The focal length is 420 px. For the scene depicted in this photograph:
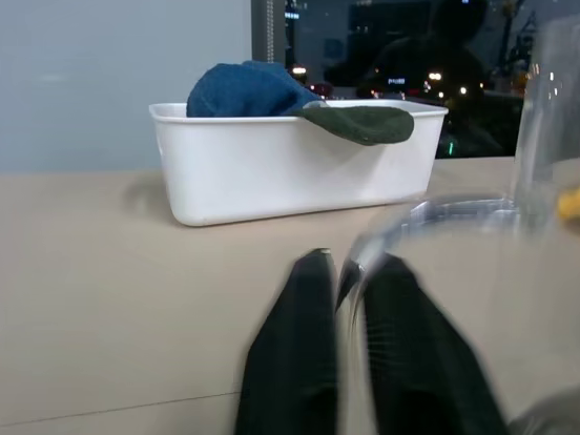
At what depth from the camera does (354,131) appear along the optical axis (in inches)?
11.86

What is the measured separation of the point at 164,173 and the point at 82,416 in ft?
0.660

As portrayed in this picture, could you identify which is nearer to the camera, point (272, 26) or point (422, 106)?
point (422, 106)

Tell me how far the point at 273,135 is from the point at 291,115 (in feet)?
0.066

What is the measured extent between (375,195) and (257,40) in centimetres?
45.0

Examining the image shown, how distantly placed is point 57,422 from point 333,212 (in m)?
0.259

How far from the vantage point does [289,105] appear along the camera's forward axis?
0.331m

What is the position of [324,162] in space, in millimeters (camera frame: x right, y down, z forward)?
(28, -45, 338)

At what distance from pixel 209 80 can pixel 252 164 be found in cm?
7.1

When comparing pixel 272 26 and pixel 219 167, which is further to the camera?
pixel 272 26

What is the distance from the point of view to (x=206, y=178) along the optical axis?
1.020 feet

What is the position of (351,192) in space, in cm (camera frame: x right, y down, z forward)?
(5.4, -2.1, 36.1)

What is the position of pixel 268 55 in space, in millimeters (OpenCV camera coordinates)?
(-36, -273, 706)

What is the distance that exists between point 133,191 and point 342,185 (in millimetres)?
203

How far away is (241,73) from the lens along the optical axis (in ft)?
1.042

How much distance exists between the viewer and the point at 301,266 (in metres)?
0.084

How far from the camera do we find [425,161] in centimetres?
38.1

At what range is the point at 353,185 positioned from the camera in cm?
35.9

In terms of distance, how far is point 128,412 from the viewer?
15.4 cm

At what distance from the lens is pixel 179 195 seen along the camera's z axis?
0.317 m
